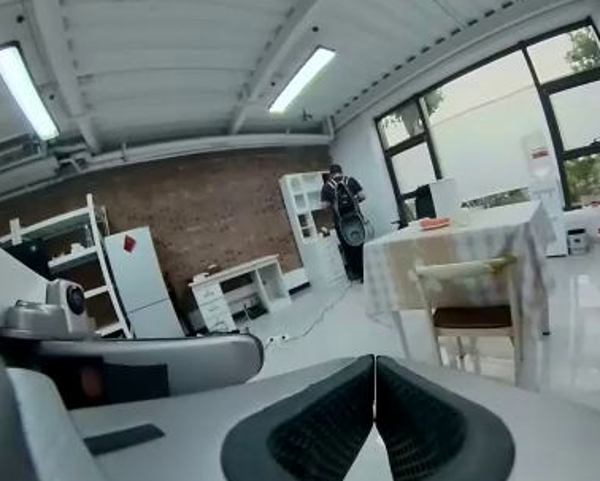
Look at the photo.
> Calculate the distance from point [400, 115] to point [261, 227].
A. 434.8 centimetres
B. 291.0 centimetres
B.
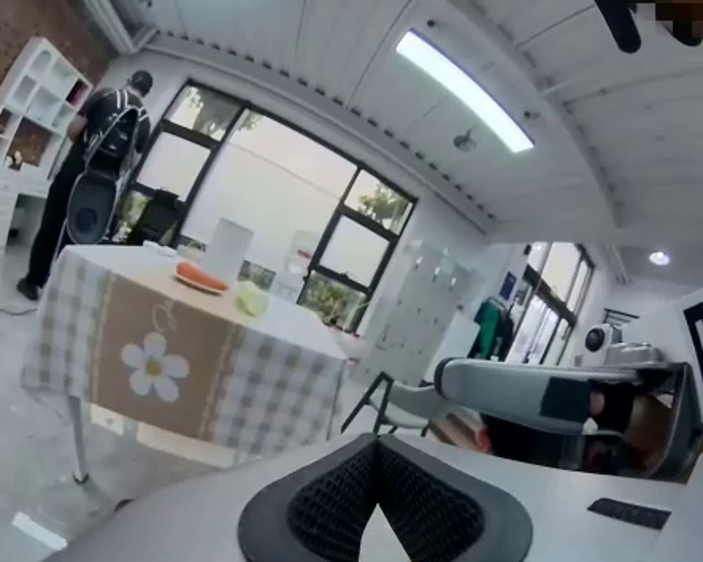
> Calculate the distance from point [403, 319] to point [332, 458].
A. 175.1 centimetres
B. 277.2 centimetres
B.
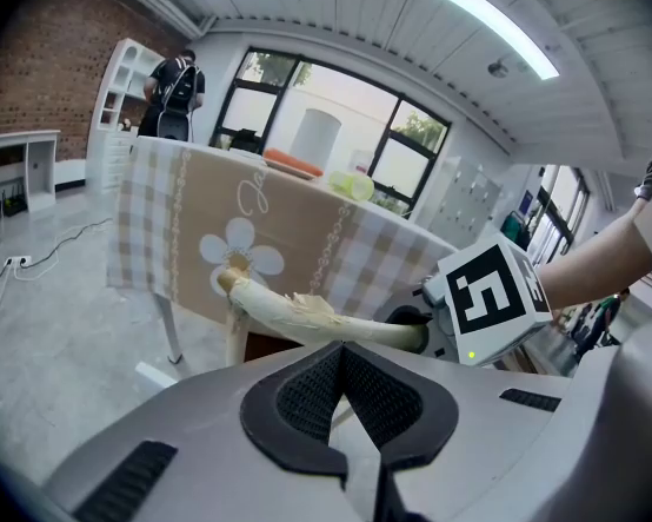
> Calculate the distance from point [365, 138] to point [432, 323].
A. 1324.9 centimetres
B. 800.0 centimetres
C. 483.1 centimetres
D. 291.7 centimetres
D.
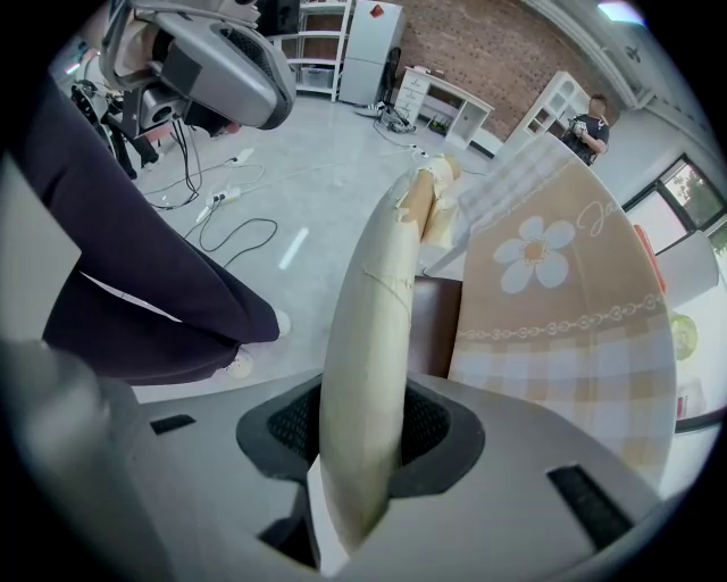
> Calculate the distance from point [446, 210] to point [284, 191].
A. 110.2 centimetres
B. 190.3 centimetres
A.
